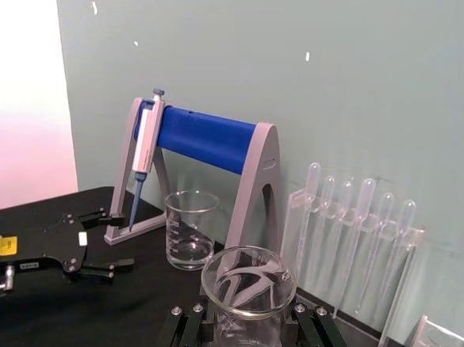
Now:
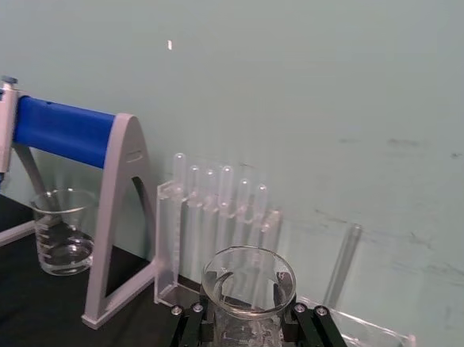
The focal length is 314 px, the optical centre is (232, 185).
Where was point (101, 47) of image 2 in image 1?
[236, 60]
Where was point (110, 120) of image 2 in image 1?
[250, 129]
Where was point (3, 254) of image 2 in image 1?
[135, 245]
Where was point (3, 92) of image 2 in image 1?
[154, 102]
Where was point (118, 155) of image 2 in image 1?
[257, 162]
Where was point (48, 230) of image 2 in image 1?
[178, 227]
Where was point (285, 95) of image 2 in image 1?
[440, 106]
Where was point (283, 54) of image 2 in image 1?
[443, 61]
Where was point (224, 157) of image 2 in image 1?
[358, 169]
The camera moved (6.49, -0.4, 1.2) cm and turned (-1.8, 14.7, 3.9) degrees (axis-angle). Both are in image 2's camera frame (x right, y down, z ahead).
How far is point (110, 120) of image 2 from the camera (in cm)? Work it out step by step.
In image 1: (250, 129)
Lens distortion: small
With the camera's turn undone = (250, 129) rotated by (1.8, -14.7, -3.9) degrees = (164, 119)
Parallax in x = 164 - 110 = 54 px
Pixels from centre = 164 - 232 = -68 px
Depth = (focal length × move right - pixels from centre × move ahead) / parallax = (314 × 6.49 - (-68) × 1.2) / 54 = (2037.86 - (-81.6)) / 54 = 2119.46 / 54 = 39.2 cm
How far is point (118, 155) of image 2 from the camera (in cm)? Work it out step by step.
In image 1: (257, 162)
Lens distortion: small
With the camera's turn undone = (257, 162) rotated by (1.8, -14.7, -3.9) degrees = (174, 153)
Parallax in x = 174 - 118 = 56 px
Pixels from centre = 174 - 232 = -58 px
Depth = (focal length × move right - pixels from centre × move ahead) / parallax = (314 × 6.49 - (-58) × 1.2) / 56 = (2037.86 - (-69.6)) / 56 = 2107.46 / 56 = 37.6 cm
